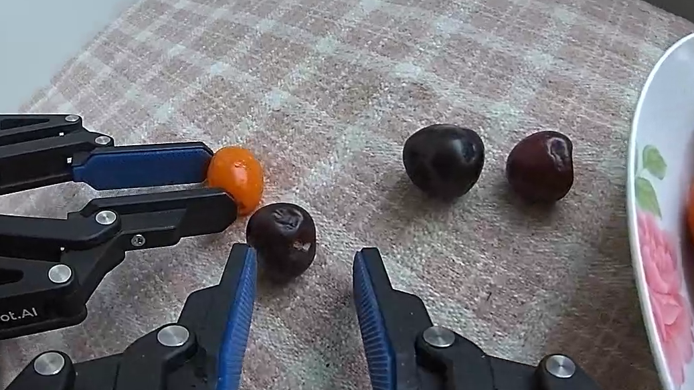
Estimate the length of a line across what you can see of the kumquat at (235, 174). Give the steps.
Physical size: about 2.5 cm
Opposite edges: (213, 154), (261, 198)
Apparent size = sqrt((261 - 213)^2 + (198 - 154)^2) = 65 px
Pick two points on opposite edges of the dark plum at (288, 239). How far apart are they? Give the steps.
Physical size: about 2.5 cm
Opposite edges: (258, 209), (311, 262)
Apparent size = sqrt((311 - 258)^2 + (262 - 209)^2) = 75 px
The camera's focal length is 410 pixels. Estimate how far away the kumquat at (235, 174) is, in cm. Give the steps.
Depth = focal length * physical size / apparent size = 410 * 2.5 / 65 = 15.8 cm
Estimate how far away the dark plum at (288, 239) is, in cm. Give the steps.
Depth = focal length * physical size / apparent size = 410 * 2.5 / 75 = 13.7 cm
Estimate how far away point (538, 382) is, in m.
0.062
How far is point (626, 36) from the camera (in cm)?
14.6
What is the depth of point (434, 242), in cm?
12.9
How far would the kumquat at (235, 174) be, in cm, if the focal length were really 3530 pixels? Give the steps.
Depth = focal length * physical size / apparent size = 3530 * 2.5 / 65 = 135.8 cm
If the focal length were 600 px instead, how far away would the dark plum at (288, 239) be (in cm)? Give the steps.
Depth = focal length * physical size / apparent size = 600 * 2.5 / 75 = 20.0 cm
